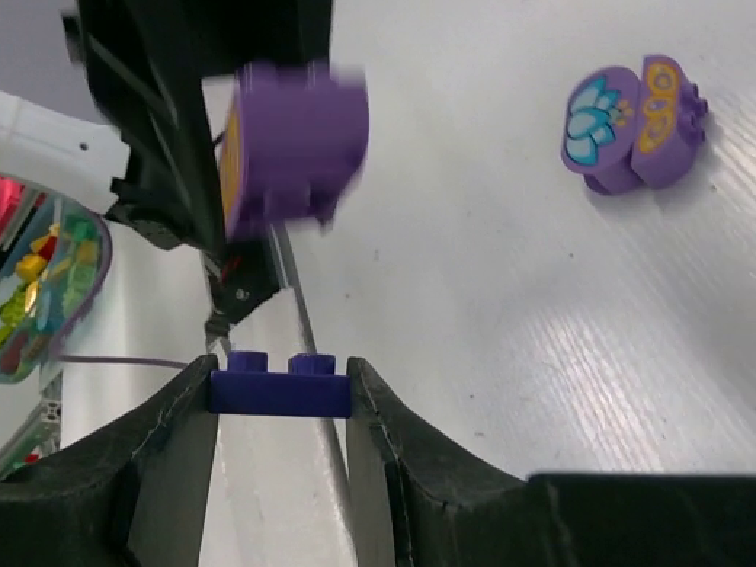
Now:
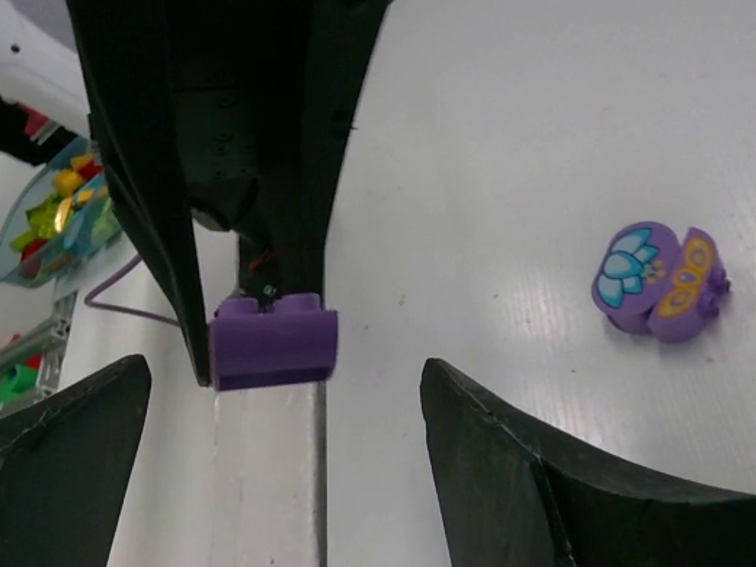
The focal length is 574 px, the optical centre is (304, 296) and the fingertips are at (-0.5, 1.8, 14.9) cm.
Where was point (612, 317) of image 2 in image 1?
[593, 177]
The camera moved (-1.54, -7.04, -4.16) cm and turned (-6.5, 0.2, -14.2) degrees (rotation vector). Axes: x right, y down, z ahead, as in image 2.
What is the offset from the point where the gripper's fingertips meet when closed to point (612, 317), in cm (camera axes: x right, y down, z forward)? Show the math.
Same point in image 1: (593, 177)
Lens distortion: small
With the camera's turn undone = (593, 177) rotated by (6.5, -0.2, 14.2) degrees = (626, 185)
Parallax in y = 185 - 317 = -132 px
Pixels from centre = 185 - 296 = -111 px
Depth = (focal length * move down - pixels from centre * move ahead) / parallax = (574 * (-7.04) - (-111) * (-4.16)) / (-132) = (-4040.96 - 461.76) / (-132) = -4502.72 / (-132) = 34.1 cm
Right of the camera: about 18.5 cm
Down from the camera: about 1.3 cm
Offset = (right, down, depth) - fingertips = (18.5, 1.3, 34.1) - (-0.5, 1.8, 14.9) = (19.0, -0.5, 19.2) cm
Between the fingers? no
